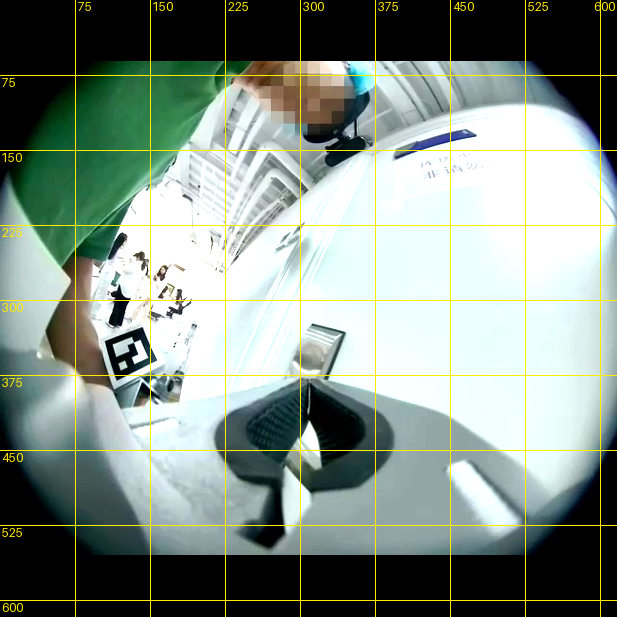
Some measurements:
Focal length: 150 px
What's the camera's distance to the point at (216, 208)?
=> 1.40 m.
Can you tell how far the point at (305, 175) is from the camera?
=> 0.64 m.
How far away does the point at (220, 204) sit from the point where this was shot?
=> 1.33 m.
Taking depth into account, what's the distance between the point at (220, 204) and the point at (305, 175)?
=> 1.32 m.
